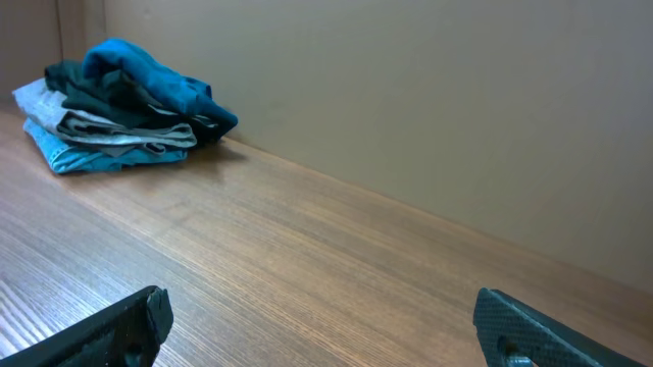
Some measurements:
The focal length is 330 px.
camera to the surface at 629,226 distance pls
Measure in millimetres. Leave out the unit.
479
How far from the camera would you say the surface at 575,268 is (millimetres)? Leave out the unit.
526
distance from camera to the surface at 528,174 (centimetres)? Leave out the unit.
51.9
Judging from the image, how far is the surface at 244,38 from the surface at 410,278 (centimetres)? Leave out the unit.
56.3
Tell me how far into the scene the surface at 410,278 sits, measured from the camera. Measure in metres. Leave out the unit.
0.428
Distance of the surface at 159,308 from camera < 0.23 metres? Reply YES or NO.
YES.
